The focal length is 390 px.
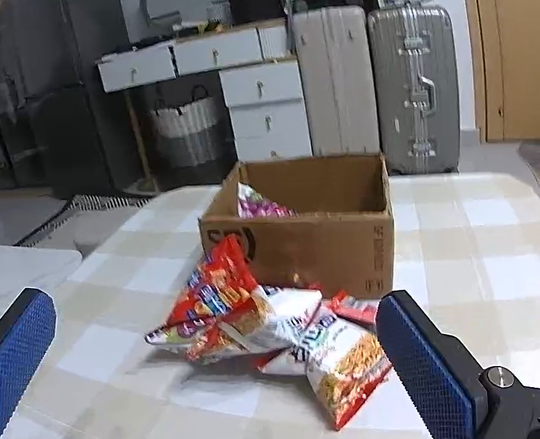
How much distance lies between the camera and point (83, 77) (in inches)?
75.57

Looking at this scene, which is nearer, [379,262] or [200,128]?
[379,262]

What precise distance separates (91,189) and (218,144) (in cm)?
87.4

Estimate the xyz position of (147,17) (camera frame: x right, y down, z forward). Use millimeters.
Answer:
(-752, -1282, 2173)

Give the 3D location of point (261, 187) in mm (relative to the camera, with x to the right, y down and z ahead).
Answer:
(-13, -46, 572)

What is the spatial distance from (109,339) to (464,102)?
7.450 ft

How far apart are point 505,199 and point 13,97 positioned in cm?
279.8

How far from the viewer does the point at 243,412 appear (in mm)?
319

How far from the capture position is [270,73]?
173.2 centimetres

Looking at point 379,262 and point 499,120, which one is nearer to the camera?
point 379,262

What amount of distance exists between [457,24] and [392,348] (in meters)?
2.32

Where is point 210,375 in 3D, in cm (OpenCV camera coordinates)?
(-5.4, 15.5, 36.2)

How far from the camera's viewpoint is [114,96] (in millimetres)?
2111

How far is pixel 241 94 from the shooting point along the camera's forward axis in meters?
1.82

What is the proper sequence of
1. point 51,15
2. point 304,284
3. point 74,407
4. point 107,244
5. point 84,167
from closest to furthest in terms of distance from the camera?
point 74,407
point 304,284
point 107,244
point 51,15
point 84,167

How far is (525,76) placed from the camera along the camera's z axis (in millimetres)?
1874

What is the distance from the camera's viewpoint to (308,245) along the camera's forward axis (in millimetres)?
409

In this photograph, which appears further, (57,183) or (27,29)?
(57,183)

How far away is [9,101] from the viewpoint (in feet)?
7.23

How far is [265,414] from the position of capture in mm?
315

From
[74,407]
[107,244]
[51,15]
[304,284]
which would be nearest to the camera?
[74,407]

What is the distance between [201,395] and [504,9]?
239.5 cm

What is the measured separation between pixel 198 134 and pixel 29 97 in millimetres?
1215
